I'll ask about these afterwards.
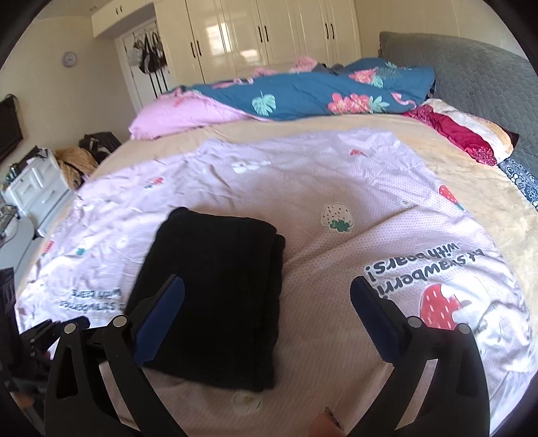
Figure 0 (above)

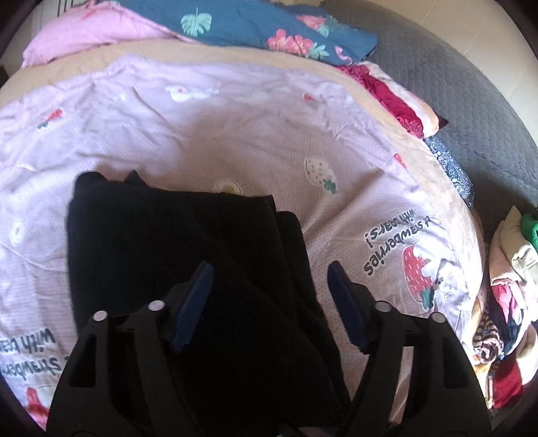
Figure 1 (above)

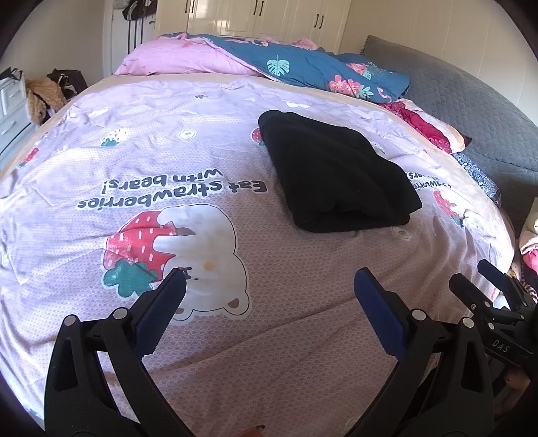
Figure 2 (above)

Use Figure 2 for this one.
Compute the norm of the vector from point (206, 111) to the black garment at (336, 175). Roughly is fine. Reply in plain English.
Somewhere around 35 centimeters.
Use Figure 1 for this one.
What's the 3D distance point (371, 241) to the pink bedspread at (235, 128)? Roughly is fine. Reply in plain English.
That's roughly 26 centimeters.
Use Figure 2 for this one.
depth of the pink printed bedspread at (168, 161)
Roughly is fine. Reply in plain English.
The pink printed bedspread at (168, 161) sits about 29 centimeters away.
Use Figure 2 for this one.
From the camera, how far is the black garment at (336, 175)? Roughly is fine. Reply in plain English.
It's roughly 24 centimeters from the lens.
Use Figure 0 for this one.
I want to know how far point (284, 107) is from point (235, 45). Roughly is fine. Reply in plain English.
I get 187 centimeters.
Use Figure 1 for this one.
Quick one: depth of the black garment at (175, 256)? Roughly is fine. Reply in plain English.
Roughly 14 centimeters.
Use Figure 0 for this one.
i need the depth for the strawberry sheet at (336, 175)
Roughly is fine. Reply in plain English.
Approximately 42 centimeters.
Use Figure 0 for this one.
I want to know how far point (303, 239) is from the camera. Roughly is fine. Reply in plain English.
I'd estimate 31 centimeters.
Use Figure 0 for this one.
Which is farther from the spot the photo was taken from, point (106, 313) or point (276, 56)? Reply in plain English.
That's point (276, 56).
